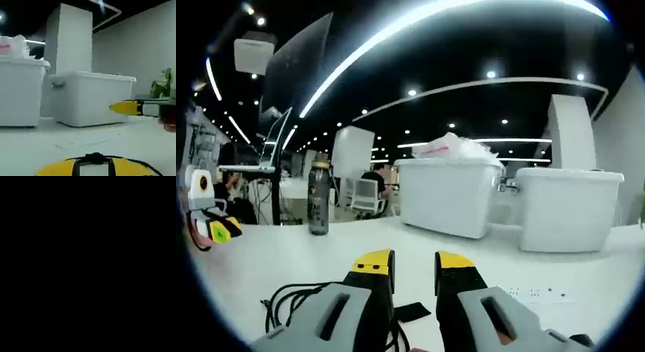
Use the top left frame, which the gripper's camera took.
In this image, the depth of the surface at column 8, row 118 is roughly 0.61m.
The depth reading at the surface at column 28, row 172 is 0.27m.
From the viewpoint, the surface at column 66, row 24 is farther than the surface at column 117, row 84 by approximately 2.17m.
